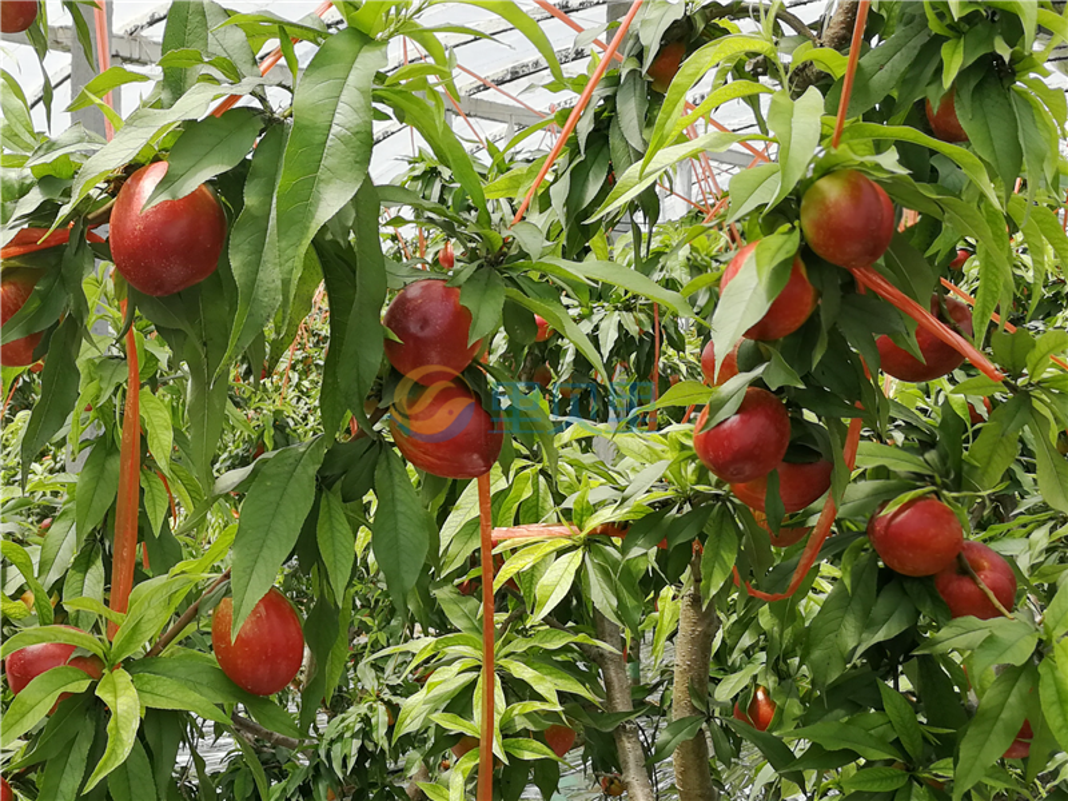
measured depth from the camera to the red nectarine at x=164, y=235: 0.749 metres
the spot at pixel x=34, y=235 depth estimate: 0.830 metres
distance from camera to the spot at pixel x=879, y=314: 0.849 metres
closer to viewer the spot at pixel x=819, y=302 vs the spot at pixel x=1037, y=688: the spot at pixel x=819, y=302
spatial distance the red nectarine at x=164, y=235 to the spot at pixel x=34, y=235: 0.129 metres
